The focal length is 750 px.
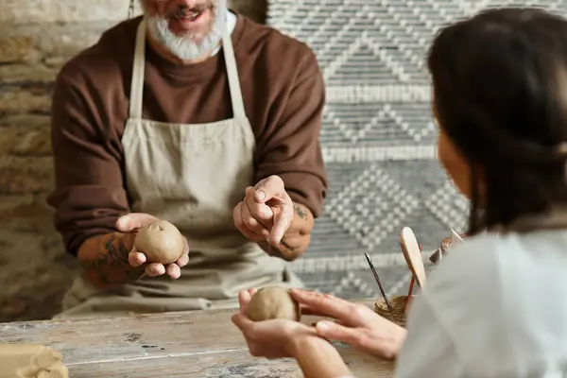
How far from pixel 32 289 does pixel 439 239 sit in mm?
1257

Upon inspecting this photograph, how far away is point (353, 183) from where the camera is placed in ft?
7.41

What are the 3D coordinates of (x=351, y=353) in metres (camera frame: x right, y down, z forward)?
(0.11, 0.26, 1.20)

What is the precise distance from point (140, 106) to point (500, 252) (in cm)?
125

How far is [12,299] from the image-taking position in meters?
2.21

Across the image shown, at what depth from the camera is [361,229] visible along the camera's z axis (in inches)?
90.4

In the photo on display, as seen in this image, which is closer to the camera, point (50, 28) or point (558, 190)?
point (558, 190)

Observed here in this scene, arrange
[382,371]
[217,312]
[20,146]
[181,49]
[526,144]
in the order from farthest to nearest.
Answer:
[20,146]
[181,49]
[217,312]
[382,371]
[526,144]

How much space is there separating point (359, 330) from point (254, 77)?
1029 millimetres

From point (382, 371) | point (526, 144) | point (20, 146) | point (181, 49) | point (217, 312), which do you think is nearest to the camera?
point (526, 144)

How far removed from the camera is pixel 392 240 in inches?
92.4

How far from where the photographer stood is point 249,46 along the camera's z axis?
1.90 m

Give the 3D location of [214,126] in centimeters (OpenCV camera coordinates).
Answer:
(-17, -15, 183)

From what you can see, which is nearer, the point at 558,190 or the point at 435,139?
the point at 558,190

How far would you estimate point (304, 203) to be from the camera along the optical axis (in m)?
1.81

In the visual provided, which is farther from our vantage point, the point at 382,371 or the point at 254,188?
the point at 254,188

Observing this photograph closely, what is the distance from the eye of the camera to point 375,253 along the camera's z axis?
2.33m

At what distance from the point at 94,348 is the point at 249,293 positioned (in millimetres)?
308

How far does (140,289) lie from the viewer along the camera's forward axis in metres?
1.80

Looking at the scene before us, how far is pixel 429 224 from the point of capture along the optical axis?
2.38 m

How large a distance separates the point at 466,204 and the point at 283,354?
5.00 feet

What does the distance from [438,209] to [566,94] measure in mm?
1649

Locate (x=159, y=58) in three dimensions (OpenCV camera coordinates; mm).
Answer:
(-306, -323, 1857)
